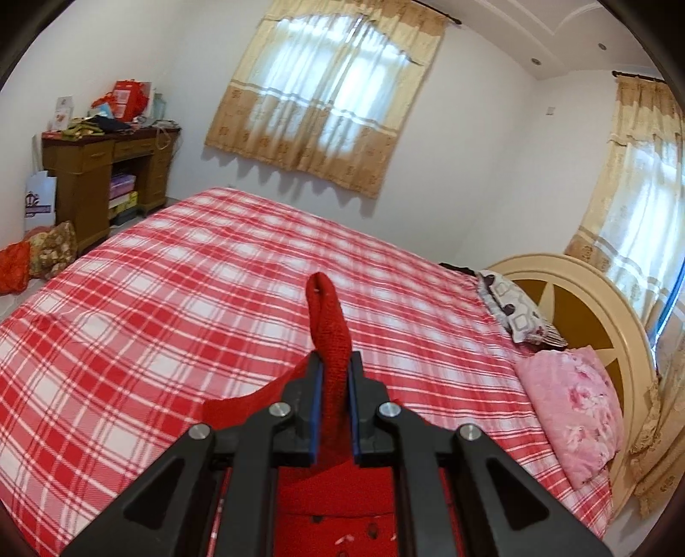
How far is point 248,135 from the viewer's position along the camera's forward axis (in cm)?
169.2

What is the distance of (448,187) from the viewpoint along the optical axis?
1.930 metres

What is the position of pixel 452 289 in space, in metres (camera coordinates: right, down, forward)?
(0.574, -0.020, 1.185)

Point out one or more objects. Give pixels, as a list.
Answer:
- sleeve (327, 325)

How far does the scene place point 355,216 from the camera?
6.842ft

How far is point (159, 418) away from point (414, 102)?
230.9cm

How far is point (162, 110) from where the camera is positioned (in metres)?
1.490

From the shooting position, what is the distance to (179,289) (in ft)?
1.592

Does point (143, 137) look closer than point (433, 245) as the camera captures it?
Yes

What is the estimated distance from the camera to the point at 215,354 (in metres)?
0.410

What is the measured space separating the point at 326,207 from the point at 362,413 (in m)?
2.111

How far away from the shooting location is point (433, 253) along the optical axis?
7.329 feet

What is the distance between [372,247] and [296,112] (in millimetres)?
1291

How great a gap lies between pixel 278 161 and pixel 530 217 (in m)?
1.927

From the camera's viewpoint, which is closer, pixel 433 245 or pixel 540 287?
pixel 540 287

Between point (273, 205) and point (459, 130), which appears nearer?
point (273, 205)

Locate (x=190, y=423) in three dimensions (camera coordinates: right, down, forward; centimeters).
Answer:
(-19.9, 18.0, 29.1)

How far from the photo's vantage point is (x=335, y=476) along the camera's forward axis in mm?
302
